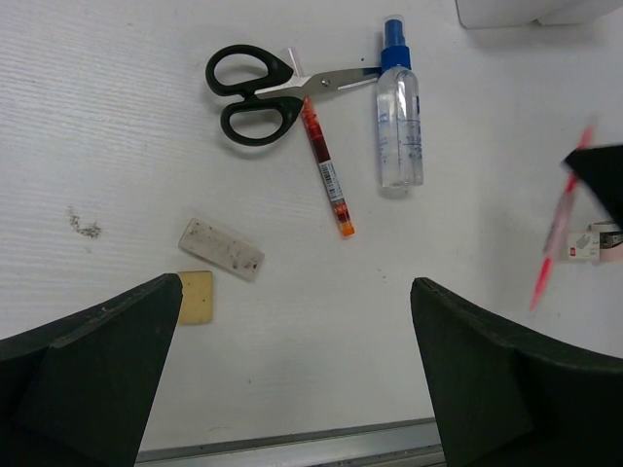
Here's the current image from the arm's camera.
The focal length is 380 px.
How big is the gap between the gripper tips and the scissors seen at (279,91) (millimetres)? Reply in plain English.
=> The gap is 160 millimetres.
